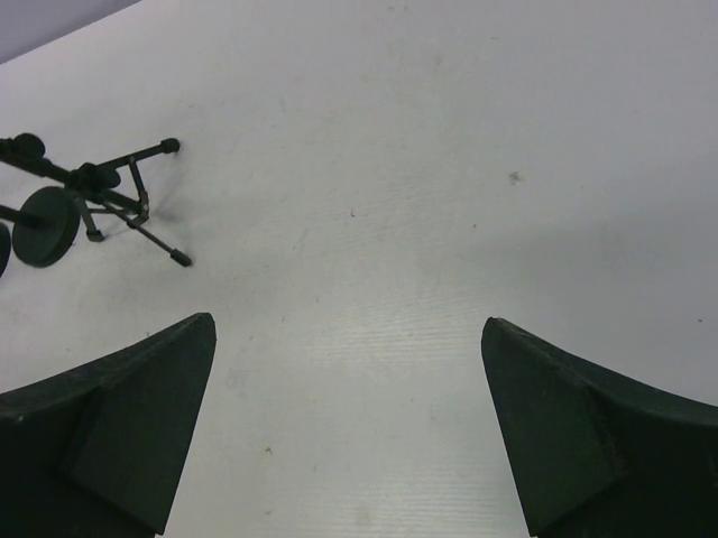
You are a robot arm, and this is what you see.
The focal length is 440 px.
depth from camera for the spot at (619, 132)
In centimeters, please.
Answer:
approx. 33.7 centimeters
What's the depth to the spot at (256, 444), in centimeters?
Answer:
approx. 39.2 centimeters
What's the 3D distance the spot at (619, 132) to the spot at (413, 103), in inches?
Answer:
approx. 6.9 inches
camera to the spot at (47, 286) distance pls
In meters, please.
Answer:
approx. 0.549 meters
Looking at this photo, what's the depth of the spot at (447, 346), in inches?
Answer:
approx. 13.7 inches
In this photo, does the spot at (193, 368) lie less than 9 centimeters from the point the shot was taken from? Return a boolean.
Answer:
false
